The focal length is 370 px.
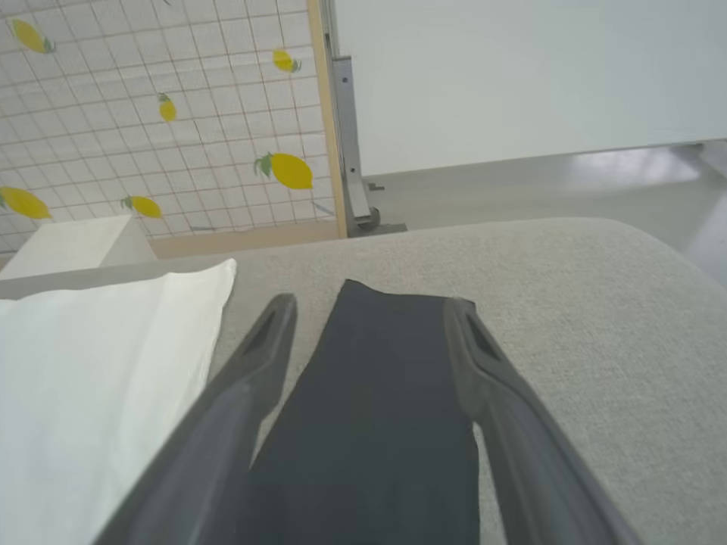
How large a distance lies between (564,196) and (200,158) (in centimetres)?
86.7

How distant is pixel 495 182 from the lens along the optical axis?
103.1cm

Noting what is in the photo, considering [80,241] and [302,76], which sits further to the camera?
[80,241]

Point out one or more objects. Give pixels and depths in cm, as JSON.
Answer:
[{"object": "white panel", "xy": [553, 76], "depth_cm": 82.8}]

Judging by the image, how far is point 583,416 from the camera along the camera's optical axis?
0.684ft

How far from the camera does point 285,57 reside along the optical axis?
1.996ft

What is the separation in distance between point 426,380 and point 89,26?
730 mm

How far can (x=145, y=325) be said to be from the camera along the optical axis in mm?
265

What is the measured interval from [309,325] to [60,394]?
0.528 feet

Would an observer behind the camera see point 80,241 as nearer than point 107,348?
No

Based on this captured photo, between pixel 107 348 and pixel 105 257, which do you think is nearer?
pixel 107 348

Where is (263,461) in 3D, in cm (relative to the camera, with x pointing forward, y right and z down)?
(18.3, -5.0, 9.4)

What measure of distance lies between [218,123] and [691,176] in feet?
3.90

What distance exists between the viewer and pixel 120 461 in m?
0.19

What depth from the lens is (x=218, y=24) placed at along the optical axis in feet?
1.87

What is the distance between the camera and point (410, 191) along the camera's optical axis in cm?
103.0

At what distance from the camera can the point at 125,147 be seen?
2.252 feet

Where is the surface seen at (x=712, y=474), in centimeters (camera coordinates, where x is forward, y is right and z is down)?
(18.5, 17.8, 10.3)
